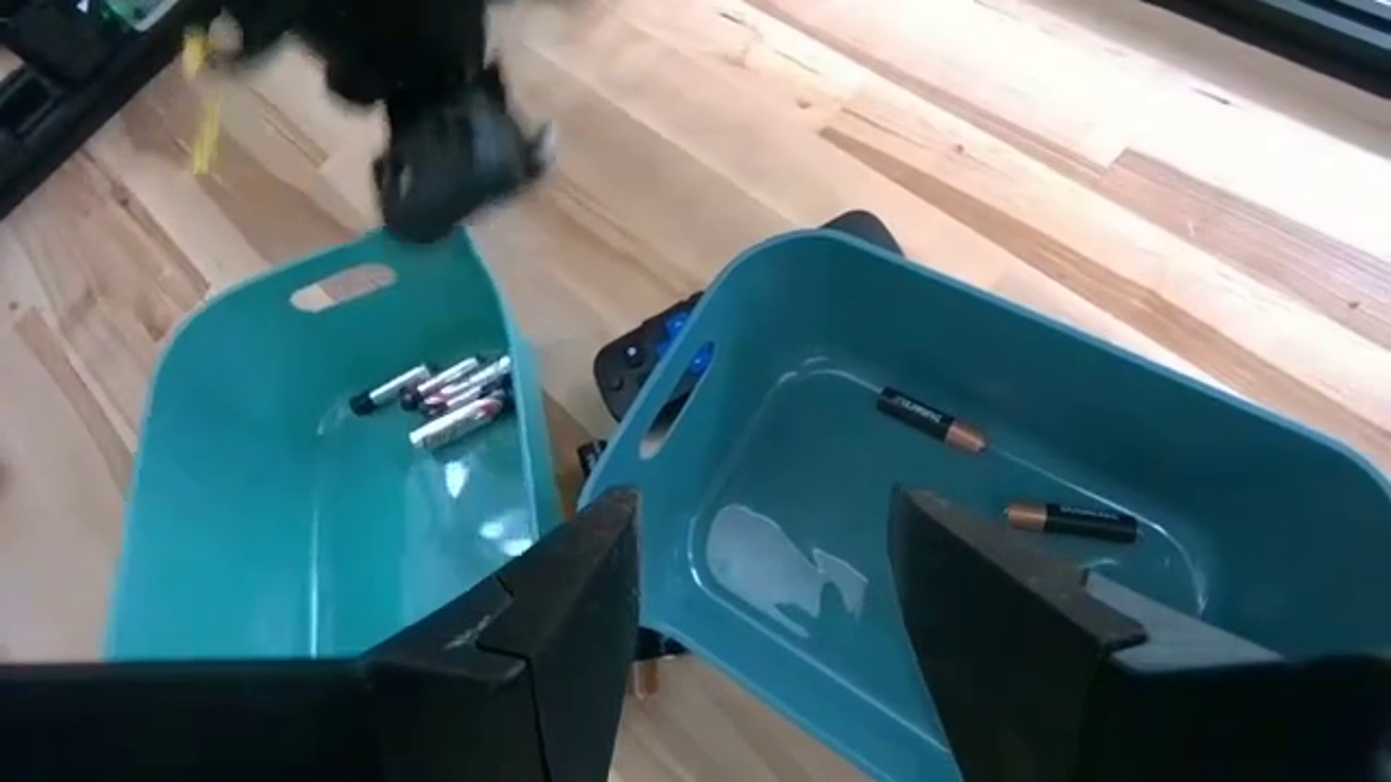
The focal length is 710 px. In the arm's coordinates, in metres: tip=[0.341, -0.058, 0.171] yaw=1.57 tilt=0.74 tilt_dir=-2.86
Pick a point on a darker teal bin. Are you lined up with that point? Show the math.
Darker teal bin: pixel (829, 322)
Spot straight below the gripper: (850, 594)
Offset right in the picture ≈ -0.001 m
Offset up in the picture ≈ 0.100 m
Picture right, in the arm's axes = (cos(yaw), sin(yaw)) = (cos(1.57), sin(1.57)) = (0.001, 1.000)
Picture up, in the arm's axes = (-sin(yaw), cos(yaw)) = (-1.000, 0.001)
Move = offset right · picture right + offset up · picture up = -0.001 · (0.001, 1.000) + 0.100 · (-1.000, 0.001) = (-0.100, -0.001) m
Target = tip + move = (0.341, -0.058) + (-0.100, -0.001) = (0.241, -0.059) m
Length of the move = √((-0.100)² + (-0.001)²) = 0.100 m
Lined up (within 0.02 m)? 0.100 ≥ 0.02, so no
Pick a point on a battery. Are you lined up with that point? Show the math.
Battery: pixel (1070, 520)
Spot straight below the gripper: (850, 594)
Offset right in the picture ≈ 0.081 m
Offset up in the picture ≈ 0.025 m
Picture right, in the arm's axes = (cos(yaw), sin(yaw)) = (cos(1.57), sin(1.57)) = (0.001, 1.000)
Picture up, in the arm's axes = (-sin(yaw), cos(yaw)) = (-1.000, 0.001)
Move = offset right · picture right + offset up · picture up = 0.081 · (0.001, 1.000) + 0.025 · (-1.000, 0.001) = (-0.025, 0.081) m
Target = tip + move = (0.341, -0.058) + (-0.025, 0.081) = (0.316, 0.023) m
Length of the move = √((-0.025)² + 0.081²) = 0.085 m
Lined up (within 0.02 m)? 0.085 ≥ 0.02, so no
